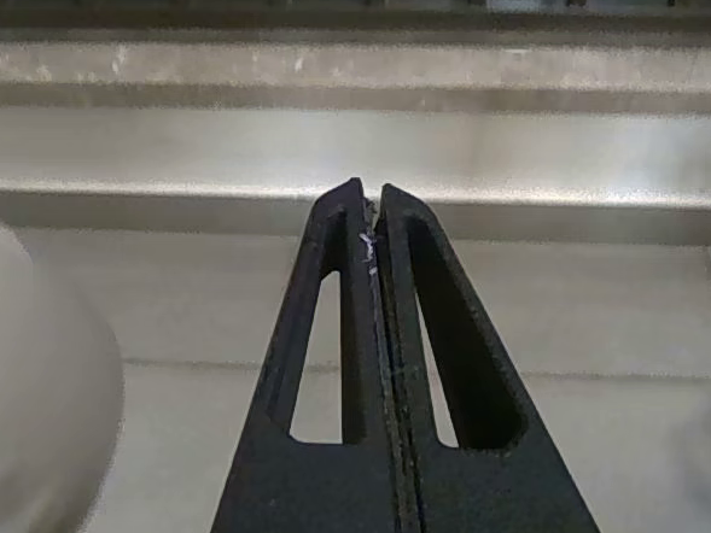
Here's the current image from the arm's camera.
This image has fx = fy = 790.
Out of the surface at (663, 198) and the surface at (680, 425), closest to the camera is the surface at (680, 425).
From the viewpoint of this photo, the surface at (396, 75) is 0.989 metres away.
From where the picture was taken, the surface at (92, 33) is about 1.022 metres away.
